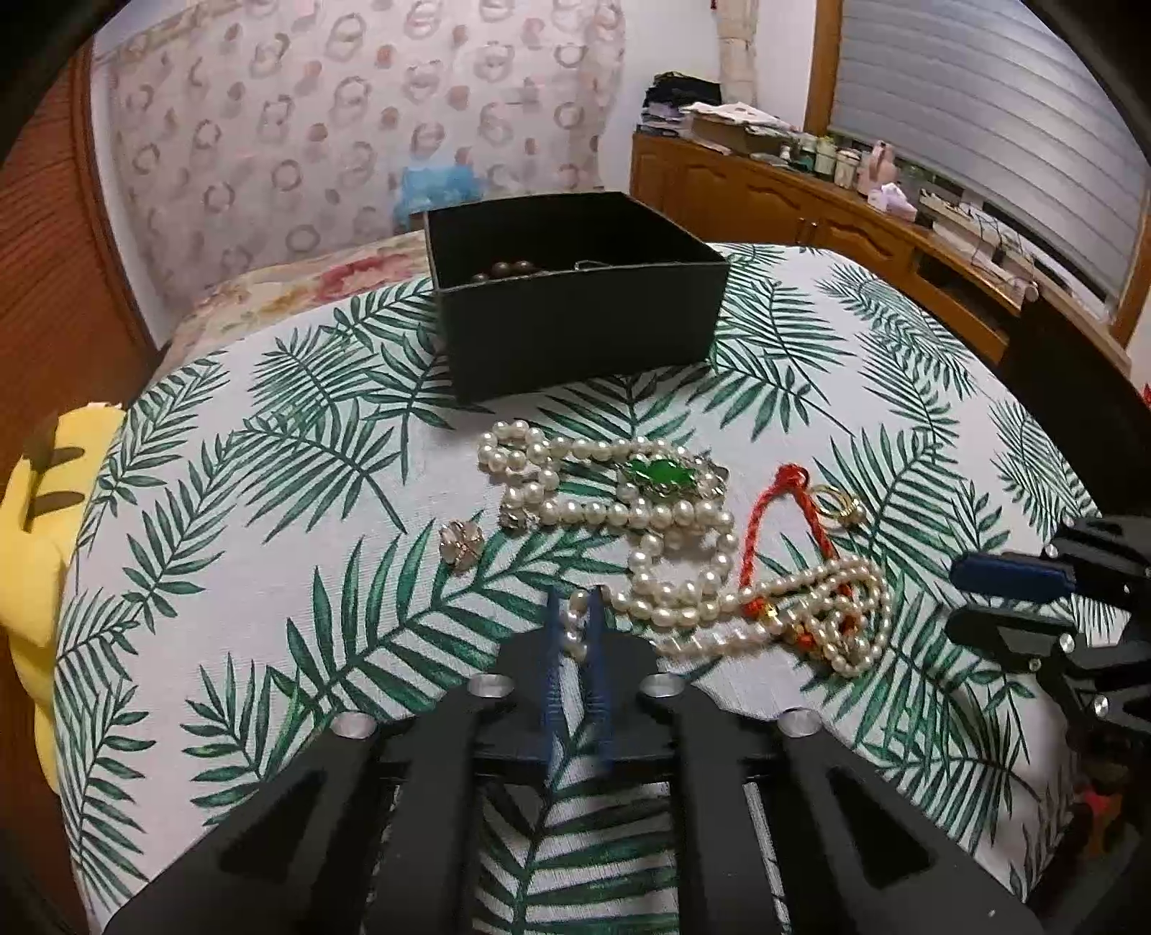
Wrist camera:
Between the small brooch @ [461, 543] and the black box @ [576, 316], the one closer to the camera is the small brooch.
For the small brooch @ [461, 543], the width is 15 millimetres.
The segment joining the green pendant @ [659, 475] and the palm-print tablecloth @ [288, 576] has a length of 137 millimetres.
